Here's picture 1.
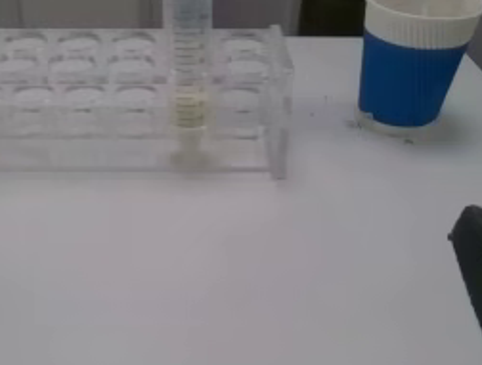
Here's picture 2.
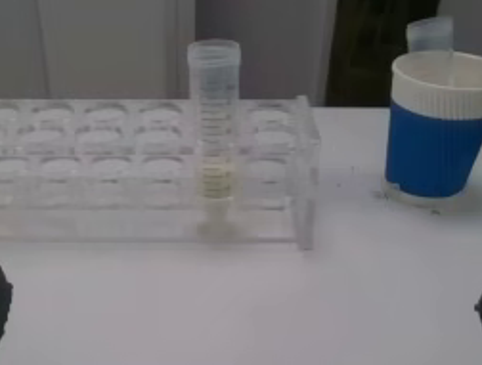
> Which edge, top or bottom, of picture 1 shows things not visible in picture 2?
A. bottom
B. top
A.
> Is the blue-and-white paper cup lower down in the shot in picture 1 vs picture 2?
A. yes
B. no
B.
